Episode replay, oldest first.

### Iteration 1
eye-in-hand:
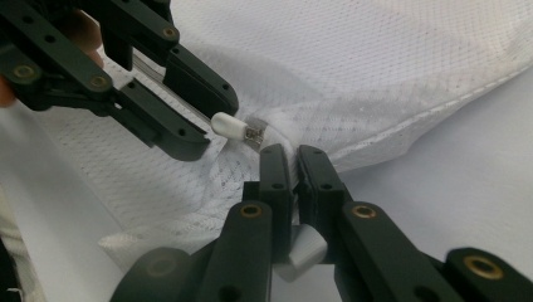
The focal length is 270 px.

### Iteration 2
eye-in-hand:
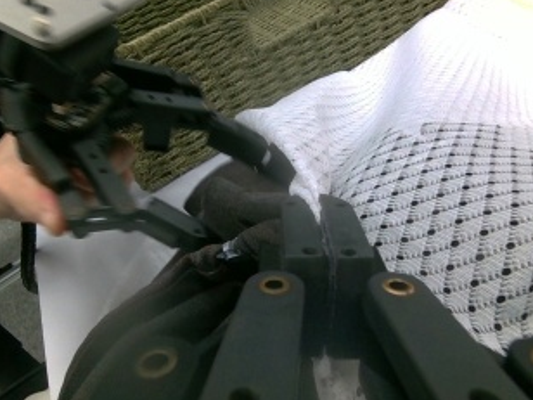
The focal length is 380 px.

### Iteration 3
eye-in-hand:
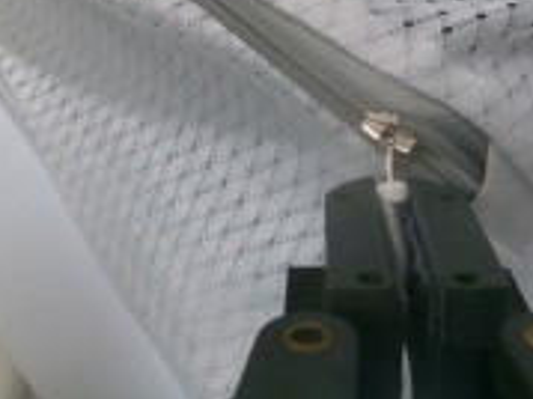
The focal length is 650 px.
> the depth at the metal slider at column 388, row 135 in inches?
About 5.0 in.
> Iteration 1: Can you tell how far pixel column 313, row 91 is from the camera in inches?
About 8.0 in.
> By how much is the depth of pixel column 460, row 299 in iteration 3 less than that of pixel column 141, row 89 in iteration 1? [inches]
1.7 in.
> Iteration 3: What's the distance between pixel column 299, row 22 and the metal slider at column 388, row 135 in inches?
About 1.4 in.
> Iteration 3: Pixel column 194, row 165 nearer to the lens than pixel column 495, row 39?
No.
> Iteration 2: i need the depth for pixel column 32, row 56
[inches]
About 6.6 in.
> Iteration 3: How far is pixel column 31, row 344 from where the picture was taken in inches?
About 6.9 in.
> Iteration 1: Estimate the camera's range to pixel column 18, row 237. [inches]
About 10.2 in.
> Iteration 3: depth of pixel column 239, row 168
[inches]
About 6.1 in.
